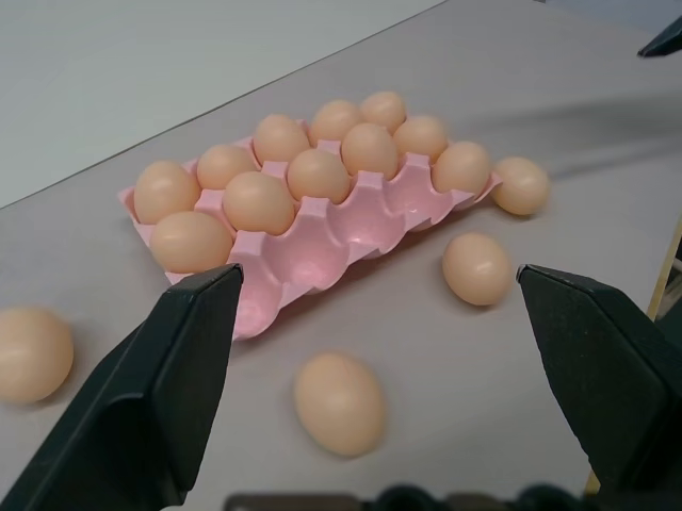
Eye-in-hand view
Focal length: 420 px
Prompt: Could you estimate how far the spot at pixel 37,431 is from the camera?
Response: About 190 mm from the camera.

Prompt: Tell me how far into the scene the spot at pixel 333,75 sits, measured from the camera.
Response: Approximately 435 mm.

Prompt: How far away from the viewer does the spot at pixel 93,214 sit?
Response: 280 mm, roughly.

Prompt: Find the depth of the spot at pixel 287,319.
Response: Close to 238 mm.

Prompt: I want to know how far the spot at pixel 333,75 is from the spot at pixel 287,319.
Response: Estimated: 301 mm.

Prompt: What's the as-the-crow-flies distance from the spot at pixel 15,119 to the spot at pixel 318,71?
Response: roughly 277 mm

